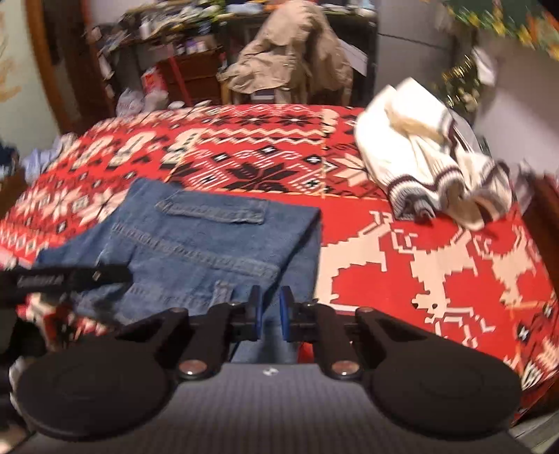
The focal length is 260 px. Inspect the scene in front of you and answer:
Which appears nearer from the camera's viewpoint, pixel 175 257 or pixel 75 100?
pixel 175 257

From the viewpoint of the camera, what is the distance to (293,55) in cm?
92.4

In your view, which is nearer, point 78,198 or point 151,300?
point 151,300

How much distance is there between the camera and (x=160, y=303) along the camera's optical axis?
0.630ft

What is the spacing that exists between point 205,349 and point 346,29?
1.782 m

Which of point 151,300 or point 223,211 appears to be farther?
point 223,211

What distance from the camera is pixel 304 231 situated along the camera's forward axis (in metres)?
0.233

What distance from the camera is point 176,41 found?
149.5 cm

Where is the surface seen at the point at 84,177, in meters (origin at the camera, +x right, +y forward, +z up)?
(-0.357, 0.400, 0.099)

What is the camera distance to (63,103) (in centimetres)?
134.3

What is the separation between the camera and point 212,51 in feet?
5.014

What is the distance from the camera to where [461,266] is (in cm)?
22.2

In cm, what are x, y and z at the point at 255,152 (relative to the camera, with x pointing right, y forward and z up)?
(-2.2, 39.5, 12.0)

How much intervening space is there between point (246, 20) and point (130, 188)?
161.5 cm

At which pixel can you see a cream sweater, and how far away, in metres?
(412, 154), 0.314 metres

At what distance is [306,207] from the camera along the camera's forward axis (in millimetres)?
258

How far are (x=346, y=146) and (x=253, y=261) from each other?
275 millimetres

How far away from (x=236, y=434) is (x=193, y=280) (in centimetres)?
18.0
